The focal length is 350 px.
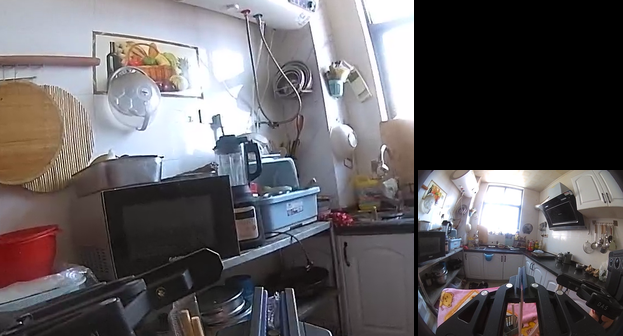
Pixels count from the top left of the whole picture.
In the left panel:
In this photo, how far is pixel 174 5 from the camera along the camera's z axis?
1664mm

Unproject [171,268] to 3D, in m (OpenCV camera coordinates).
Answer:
(-0.018, 0.049, 0.165)

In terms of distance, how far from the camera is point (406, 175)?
176.8cm

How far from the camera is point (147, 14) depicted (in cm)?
155.7

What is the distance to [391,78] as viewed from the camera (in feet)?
6.447

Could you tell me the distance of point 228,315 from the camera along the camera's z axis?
3.647 ft

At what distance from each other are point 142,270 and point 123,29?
1.079 metres

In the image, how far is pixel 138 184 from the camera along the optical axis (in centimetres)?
96.7

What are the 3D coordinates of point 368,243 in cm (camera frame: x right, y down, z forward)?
(76.7, 35.1, 148.5)

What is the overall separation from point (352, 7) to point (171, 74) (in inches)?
55.14

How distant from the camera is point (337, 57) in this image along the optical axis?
2133 mm

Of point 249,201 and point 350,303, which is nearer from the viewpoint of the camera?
point 249,201

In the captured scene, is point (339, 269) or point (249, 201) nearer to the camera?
point (249, 201)

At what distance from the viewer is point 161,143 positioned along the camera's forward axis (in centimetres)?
151.6

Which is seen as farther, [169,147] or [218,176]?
[169,147]

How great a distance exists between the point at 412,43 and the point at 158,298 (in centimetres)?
232.6

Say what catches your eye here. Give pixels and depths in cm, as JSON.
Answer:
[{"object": "microwave", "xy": [163, 221], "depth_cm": 98.1}]

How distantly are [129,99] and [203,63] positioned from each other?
1.738ft
